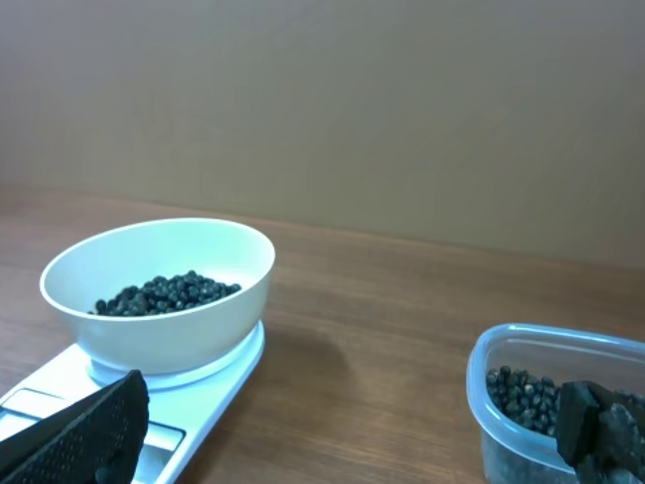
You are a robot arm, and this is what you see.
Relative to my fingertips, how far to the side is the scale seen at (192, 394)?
Roughly 12.3 centimeters left.
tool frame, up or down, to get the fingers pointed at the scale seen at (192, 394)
Move the gripper down.
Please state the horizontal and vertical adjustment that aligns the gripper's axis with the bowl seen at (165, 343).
You'd move 12.7 centimeters left and 10.7 centimeters down.
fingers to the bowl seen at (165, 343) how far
22.9 centimeters from the fingertips.
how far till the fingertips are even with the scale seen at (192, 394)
About 16.9 centimeters.
